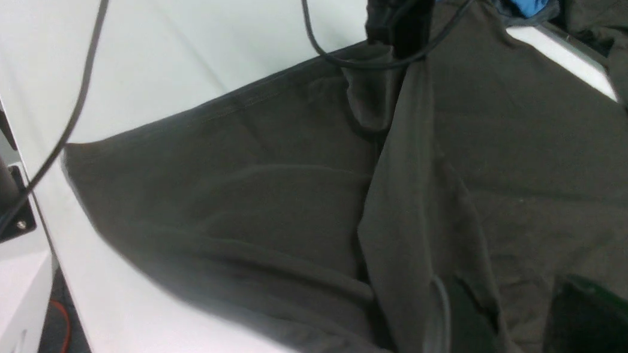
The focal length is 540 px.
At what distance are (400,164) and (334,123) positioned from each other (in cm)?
9.0

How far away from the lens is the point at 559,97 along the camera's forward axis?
554mm

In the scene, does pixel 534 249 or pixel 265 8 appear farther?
pixel 265 8

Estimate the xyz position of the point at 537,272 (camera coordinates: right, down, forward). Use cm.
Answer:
(17.2, 7.4, 42.3)

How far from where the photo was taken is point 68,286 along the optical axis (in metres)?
0.418

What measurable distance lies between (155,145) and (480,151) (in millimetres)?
301

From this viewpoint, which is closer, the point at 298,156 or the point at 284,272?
the point at 284,272

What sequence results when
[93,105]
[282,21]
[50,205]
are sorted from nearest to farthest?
[50,205] → [93,105] → [282,21]

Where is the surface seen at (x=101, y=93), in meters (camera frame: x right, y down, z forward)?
(-0.219, -0.086, 0.559)

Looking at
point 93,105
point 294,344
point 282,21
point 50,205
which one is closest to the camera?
point 294,344

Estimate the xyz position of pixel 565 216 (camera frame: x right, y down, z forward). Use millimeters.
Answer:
(211, 33, 460)

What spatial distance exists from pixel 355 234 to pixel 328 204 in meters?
0.037

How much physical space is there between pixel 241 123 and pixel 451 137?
202mm

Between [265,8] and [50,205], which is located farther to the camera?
[265,8]

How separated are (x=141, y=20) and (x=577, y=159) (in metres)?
0.497

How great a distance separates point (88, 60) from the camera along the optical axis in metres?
0.592

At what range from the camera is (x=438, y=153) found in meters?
0.504

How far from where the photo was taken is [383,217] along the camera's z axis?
0.444 m

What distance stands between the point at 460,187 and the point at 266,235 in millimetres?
176

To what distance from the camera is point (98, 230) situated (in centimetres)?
44.6

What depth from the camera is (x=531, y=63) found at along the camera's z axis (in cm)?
58.8

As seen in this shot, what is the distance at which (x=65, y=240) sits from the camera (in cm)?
44.1

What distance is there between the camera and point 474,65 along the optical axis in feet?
1.931
